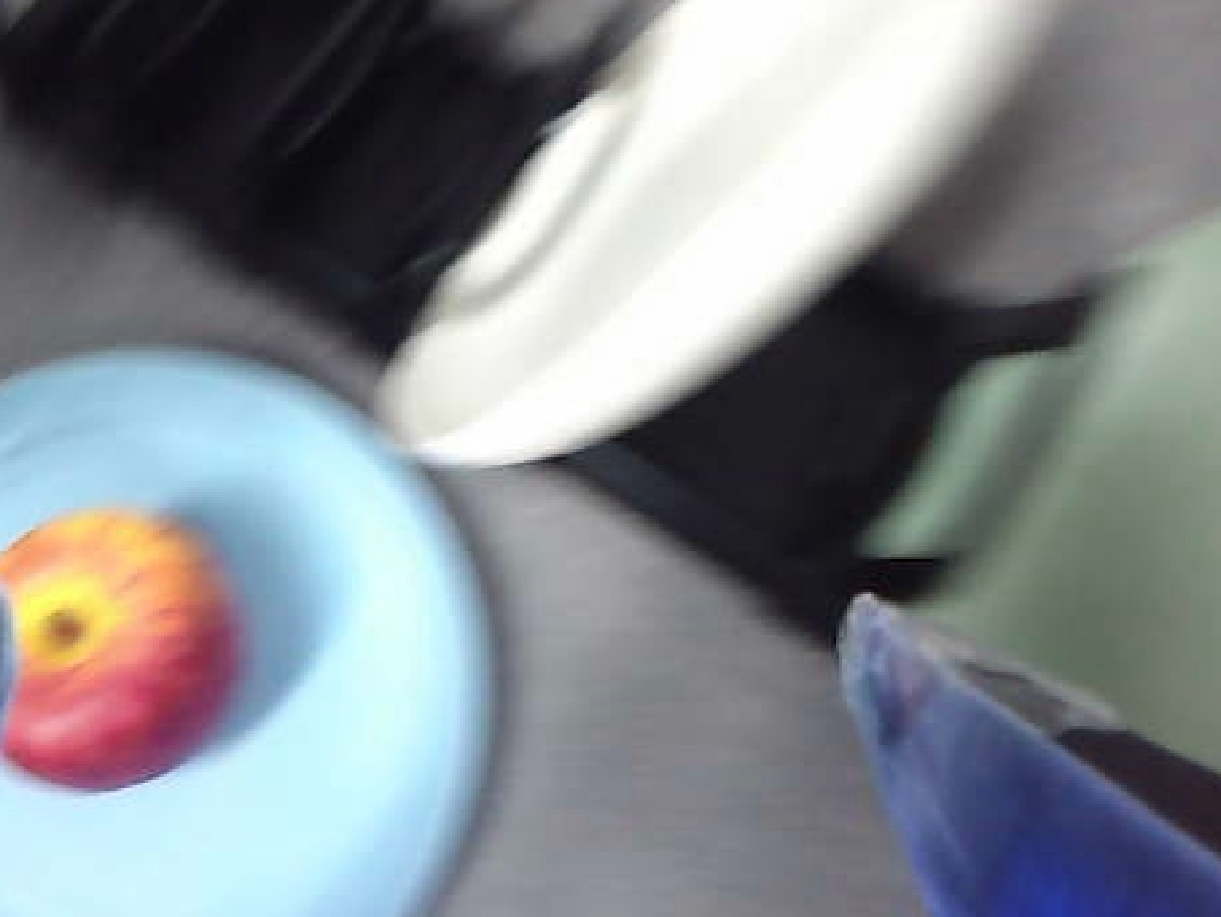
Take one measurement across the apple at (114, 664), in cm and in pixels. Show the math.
Actual size ≈ 6.6 cm
Edge pixels: (87, 513), (136, 780)
Size in the image = √((136 - 87)² + (780 - 513)²) = 271 px
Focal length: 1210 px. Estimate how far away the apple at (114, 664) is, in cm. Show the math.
Distance from the camera = focal length × actual size / size in the image = 1210 × 6.6 / 271 = 29.5 cm
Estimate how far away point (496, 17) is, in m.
0.427
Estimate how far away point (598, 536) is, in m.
0.370
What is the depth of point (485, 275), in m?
0.287
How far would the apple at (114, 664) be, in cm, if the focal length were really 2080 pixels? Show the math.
Distance from the camera = focal length × actual size / size in the image = 2080 × 6.6 / 271 = 50.7 cm
